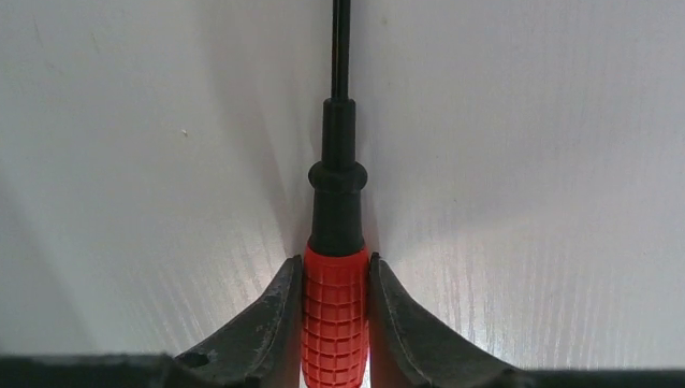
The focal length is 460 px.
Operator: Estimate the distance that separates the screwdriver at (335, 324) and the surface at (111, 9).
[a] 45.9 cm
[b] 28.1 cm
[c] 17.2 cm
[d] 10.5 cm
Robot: [d]
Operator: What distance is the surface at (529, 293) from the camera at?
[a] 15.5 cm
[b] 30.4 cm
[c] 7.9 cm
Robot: [a]
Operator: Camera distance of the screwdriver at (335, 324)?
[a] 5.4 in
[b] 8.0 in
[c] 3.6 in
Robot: [a]
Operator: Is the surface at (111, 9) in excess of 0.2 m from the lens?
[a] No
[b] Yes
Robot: [a]
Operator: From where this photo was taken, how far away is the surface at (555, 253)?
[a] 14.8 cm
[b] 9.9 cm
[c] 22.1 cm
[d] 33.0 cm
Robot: [a]
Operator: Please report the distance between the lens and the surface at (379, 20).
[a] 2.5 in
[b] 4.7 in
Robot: [b]
